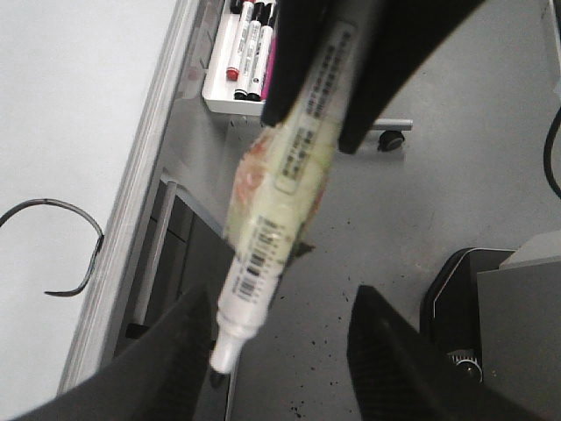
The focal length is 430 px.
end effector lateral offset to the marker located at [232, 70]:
2 inches to the left.
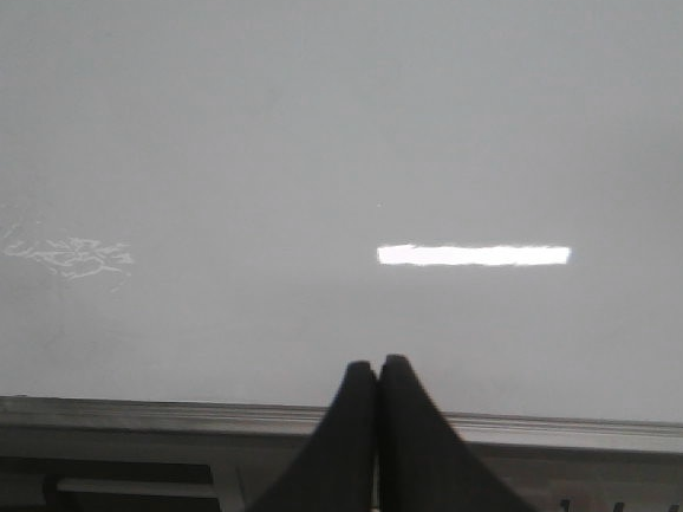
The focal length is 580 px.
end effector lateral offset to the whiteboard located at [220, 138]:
4 inches to the left.
